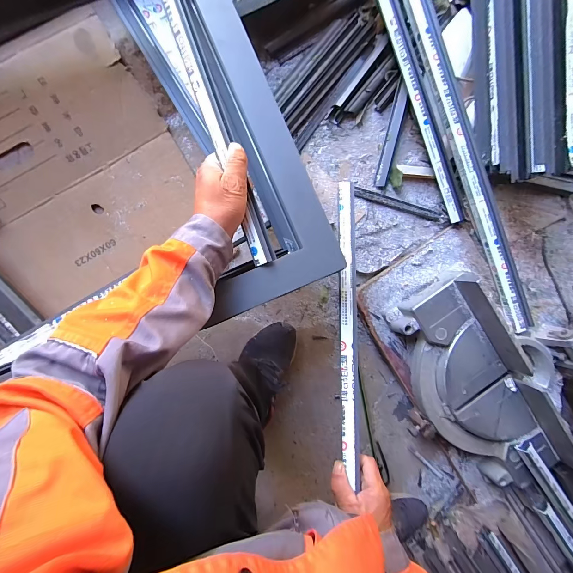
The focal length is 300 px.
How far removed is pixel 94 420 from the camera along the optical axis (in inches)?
8.81

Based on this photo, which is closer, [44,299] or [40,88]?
[40,88]

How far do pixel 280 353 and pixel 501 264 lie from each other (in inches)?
19.51

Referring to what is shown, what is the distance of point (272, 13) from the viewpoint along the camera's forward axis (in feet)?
2.000

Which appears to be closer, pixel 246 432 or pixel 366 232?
pixel 246 432

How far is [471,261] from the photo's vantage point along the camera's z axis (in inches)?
28.41

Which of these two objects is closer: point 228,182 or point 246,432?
point 246,432

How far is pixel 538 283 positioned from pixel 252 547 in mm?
842

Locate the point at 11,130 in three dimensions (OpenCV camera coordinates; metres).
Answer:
(-0.533, -0.303, 0.575)

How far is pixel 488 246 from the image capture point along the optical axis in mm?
617

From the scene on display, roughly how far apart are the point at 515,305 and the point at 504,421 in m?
0.263

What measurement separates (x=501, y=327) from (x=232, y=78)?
0.650 metres

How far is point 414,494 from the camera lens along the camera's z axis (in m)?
0.758

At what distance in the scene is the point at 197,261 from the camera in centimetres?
34.0

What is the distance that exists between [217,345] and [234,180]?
41.9 cm

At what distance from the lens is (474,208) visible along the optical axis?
61.0 cm

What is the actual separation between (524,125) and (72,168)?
895 mm

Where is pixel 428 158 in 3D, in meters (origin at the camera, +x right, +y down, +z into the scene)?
(0.324, -0.292, 0.676)

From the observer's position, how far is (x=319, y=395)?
73.0cm

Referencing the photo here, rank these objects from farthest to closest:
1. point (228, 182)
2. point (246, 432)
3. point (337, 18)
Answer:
point (337, 18) > point (228, 182) > point (246, 432)

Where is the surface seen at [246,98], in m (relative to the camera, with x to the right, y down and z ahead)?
(-0.058, -0.275, 0.434)

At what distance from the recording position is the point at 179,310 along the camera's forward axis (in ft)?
1.009

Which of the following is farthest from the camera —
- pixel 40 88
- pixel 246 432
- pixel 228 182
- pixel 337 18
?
pixel 337 18
